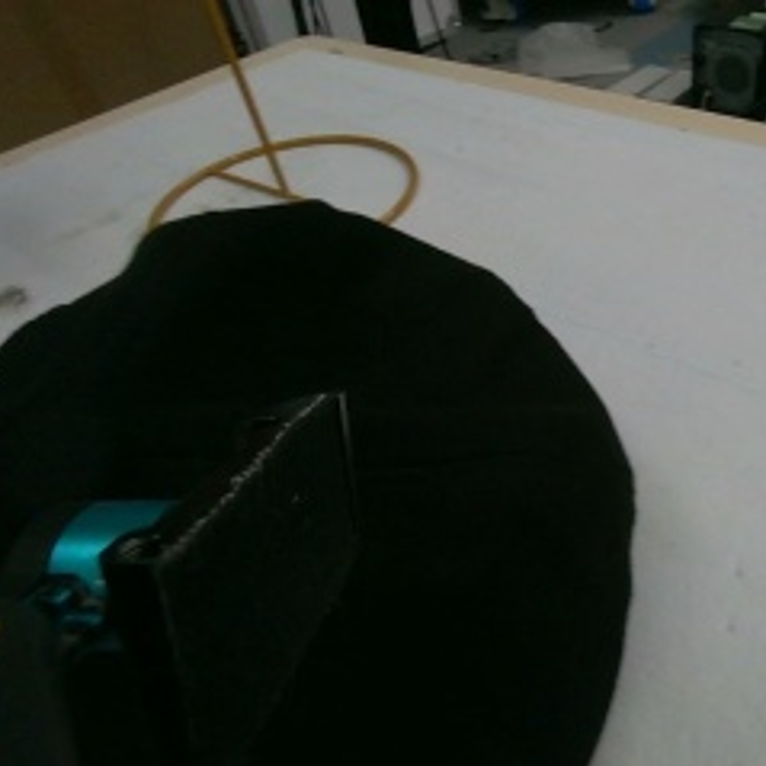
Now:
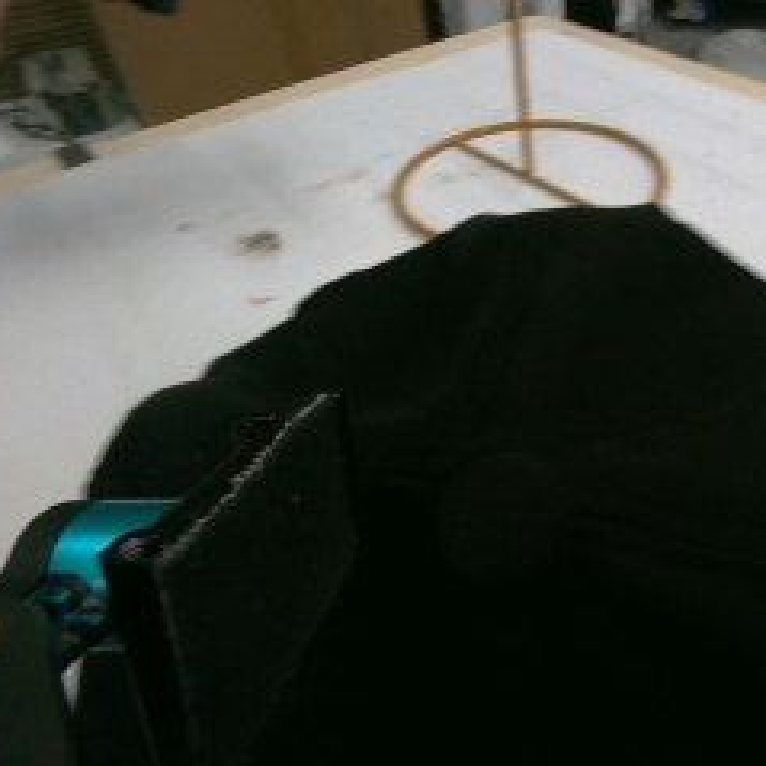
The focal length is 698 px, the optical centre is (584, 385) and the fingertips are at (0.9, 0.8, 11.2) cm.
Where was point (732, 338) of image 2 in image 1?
[395, 306]
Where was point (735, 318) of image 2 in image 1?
[399, 290]
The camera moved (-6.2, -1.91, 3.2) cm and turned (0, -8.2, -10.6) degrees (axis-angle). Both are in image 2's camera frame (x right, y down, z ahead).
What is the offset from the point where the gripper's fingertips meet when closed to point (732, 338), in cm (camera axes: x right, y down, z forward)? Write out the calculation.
Same point in image 1: (395, 306)
Lens distortion: small
Corrected for the turn = (395, 306) rotated by (0, 8.2, 10.6) degrees = (515, 285)
Shift in x = 515 - 732 = -217 px
Pixels from centre = 515 - 584 = -69 px
Depth = (focal length * move right - pixels from centre * move ahead) / shift = (698 * (-6.2) - (-69) * 3.2) / (-217) = (-4327.6 - (-220.8)) / (-217) = -4106.8 / (-217) = 18.9 cm
Right of the camera = (x - centre x) * depth / focal length = (732 - 584) * 18.9 / 698 = 4.0 cm
Down from the camera = (y - centre y) * depth / focal length = (338 - 385) * 18.9 / 698 = -1.3 cm
Offset = (right, down, depth) - fingertips = (4.0, -1.3, 18.9) - (0.9, 0.8, 11.2) = (3.1, -2.1, 7.7) cm
Between the fingers? no
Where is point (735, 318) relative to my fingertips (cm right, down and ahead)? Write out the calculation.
Same point in image 1: (399, 290)
Lens distortion: small
Corrected for the turn = (399, 290) rotated by (0, 8.2, 10.6) degrees = (522, 270)
Shift in x = 522 - 735 = -213 px
Pixels from centre = 522 - 584 = -62 px
Depth = (focal length * move right - pixels from centre * move ahead) / shift = (698 * (-6.2) - (-62) * 3.2) / (-213) = (-4327.6 - (-198.4)) / (-213) = -4129.2 / (-213) = 19.4 cm
Right of the camera = (x - centre x) * depth / focal length = (735 - 584) * 19.4 / 698 = 4.2 cm
Down from the camera = (y - centre y) * depth / focal length = (318 - 385) * 19.4 / 698 = -1.9 cm
Offset = (right, down, depth) - fingertips = (4.2, -1.9, 19.4) - (0.9, 0.8, 11.2) = (3.3, -2.7, 8.2) cm
Between the fingers? no
